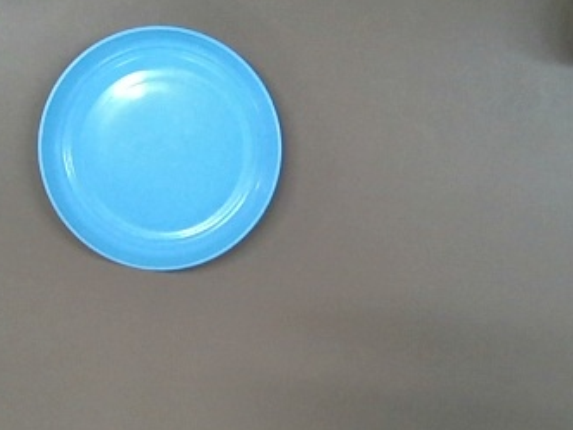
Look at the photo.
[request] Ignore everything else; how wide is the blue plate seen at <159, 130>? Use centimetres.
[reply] 19.9
